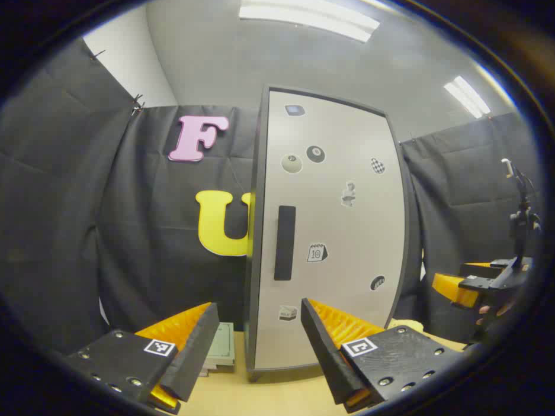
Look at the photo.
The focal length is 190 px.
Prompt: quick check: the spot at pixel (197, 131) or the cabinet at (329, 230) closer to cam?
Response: the cabinet at (329, 230)

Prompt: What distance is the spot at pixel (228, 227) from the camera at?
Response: 754 mm

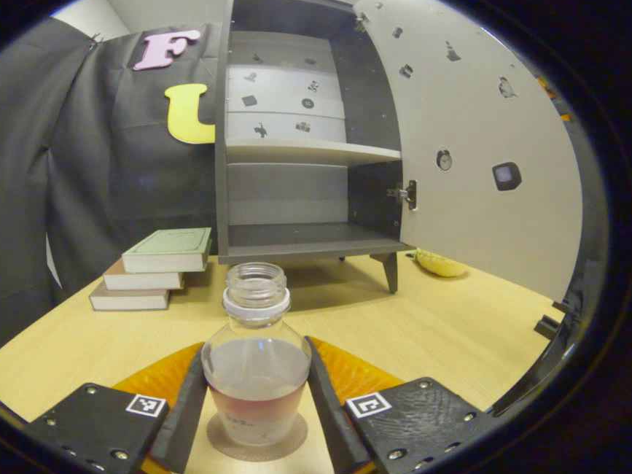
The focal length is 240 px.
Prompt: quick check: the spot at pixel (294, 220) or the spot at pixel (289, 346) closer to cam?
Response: the spot at pixel (289, 346)

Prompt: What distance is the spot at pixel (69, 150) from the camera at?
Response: 449 mm

